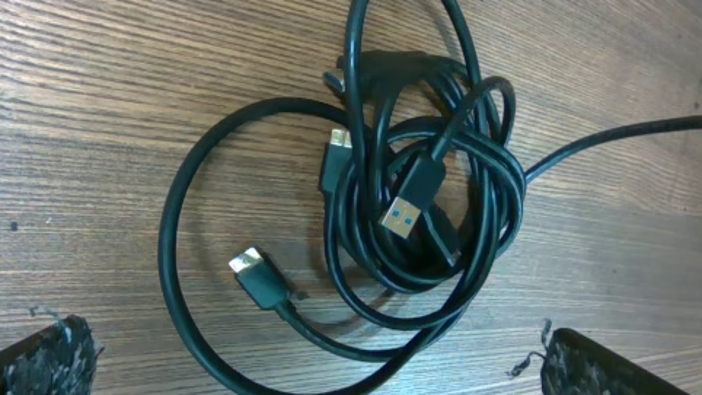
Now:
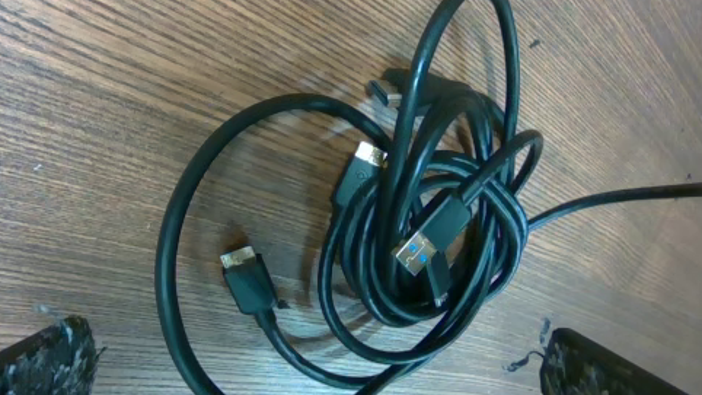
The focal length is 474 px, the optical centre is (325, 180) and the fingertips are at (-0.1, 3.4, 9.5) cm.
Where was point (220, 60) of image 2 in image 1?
[181, 90]
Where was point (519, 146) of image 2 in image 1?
[478, 95]
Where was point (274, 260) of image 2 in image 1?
[282, 256]
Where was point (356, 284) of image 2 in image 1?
[361, 261]
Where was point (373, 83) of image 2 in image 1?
[326, 74]
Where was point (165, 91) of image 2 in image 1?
[140, 129]
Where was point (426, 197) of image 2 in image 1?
[402, 164]
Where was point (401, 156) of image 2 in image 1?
[359, 131]
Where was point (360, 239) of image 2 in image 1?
[352, 218]
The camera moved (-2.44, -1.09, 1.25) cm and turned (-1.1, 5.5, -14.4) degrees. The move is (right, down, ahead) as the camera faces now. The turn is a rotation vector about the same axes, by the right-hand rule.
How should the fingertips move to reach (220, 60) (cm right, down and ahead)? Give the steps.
Match in image 1: (181, 90)
Lens distortion: small
With the camera's turn undone = (181, 90) rotated by (1.1, -5.5, 14.4) degrees = (159, 37)
Disparity in x = 159 - 220 = -61 px
Pixels from centre = 159 - 325 = -166 px
Depth = (focal length * move right - pixels from centre * move ahead) / disparity = (474 * (-2.44) - (-166) * 1.25) / (-61) = (-1156.56 - (-207.5)) / (-61) = -949.06 / (-61) = 15.6 cm
Right of the camera = (x - centre x) * depth / focal length = (220 - 325) * 15.6 / 474 = -3.5 cm
Down from the camera = (y - centre y) * depth / focal length = (60 - 180) * 15.6 / 474 = -3.9 cm
From the fingertips = (right, down, depth) - fingertips = (-3.5, -3.9, 15.6) - (-0.1, 3.4, 9.5) = (-3.4, -7.3, 6.1) cm
Would the fingertips close on that exact spot? no
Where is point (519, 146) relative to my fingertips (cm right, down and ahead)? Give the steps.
Match in image 1: (478, 95)
Lens distortion: small
With the camera's turn undone = (478, 95) rotated by (1.1, -5.5, 14.4) degrees = (447, 122)
Disparity in x = 447 - 519 = -72 px
Pixels from centre = 447 - 325 = 122 px
Depth = (focal length * move right - pixels from centre * move ahead) / disparity = (474 * (-2.44) - 122 * 1.25) / (-72) = (-1156.56 - 152.5) / (-72) = -1309.06 / (-72) = 18.2 cm
Right of the camera = (x - centre x) * depth / focal length = (519 - 325) * 18.2 / 474 = 7.4 cm
Down from the camera = (y - centre y) * depth / focal length = (146 - 180) * 18.2 / 474 = -1.3 cm
From the fingertips = (right, down, depth) - fingertips = (7.4, -1.3, 18.2) - (-0.1, 3.4, 9.5) = (7.5, -4.7, 8.7) cm
Would the fingertips close on that exact spot? no
